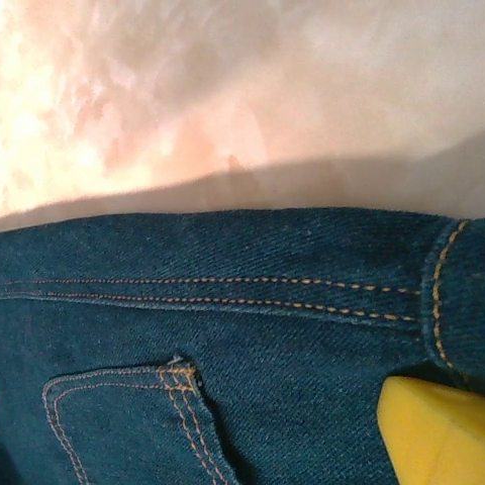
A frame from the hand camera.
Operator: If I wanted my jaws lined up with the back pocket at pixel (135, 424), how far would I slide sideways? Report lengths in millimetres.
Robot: Just about 20 millimetres to the left.
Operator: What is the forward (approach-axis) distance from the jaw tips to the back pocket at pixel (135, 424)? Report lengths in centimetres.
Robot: Close to 4.6 centimetres.
